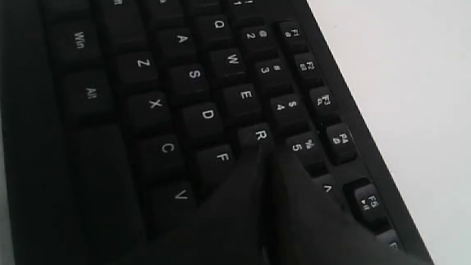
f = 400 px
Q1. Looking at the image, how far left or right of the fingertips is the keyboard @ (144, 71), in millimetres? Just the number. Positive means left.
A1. 49

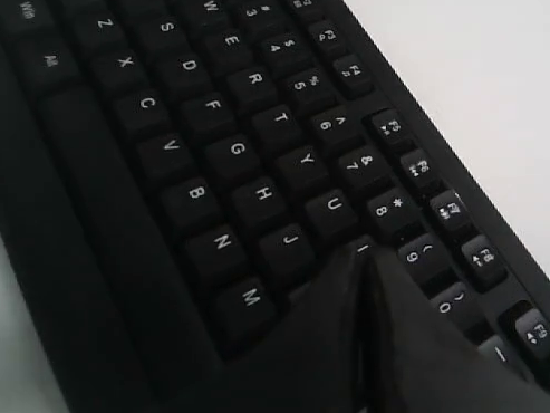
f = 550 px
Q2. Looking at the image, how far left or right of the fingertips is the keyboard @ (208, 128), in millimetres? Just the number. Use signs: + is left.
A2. 51

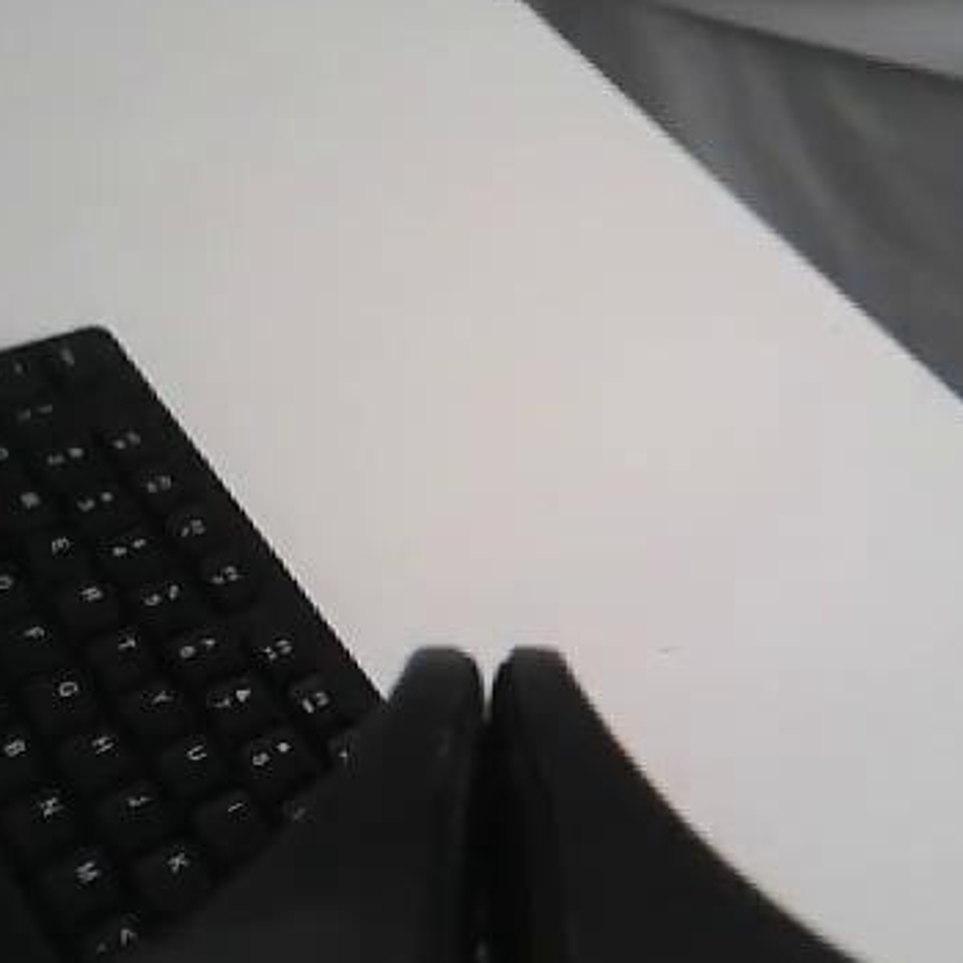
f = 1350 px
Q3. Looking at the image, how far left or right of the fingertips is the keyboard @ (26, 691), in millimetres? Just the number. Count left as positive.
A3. 113

